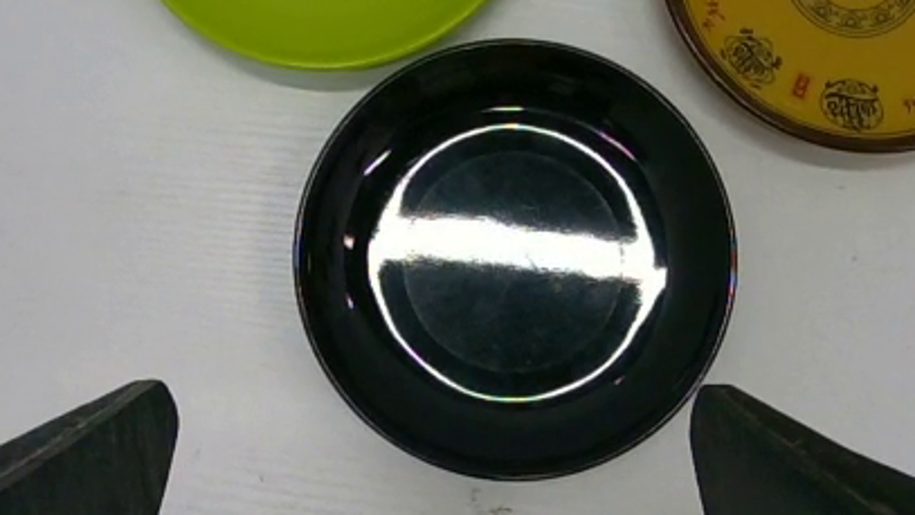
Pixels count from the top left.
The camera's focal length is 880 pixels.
Relative to the gripper, the black plate located at (515,259) is on the right.
The remaining forward travel before the fingers are even with the black plate located at (515,259) is 12.6 cm.
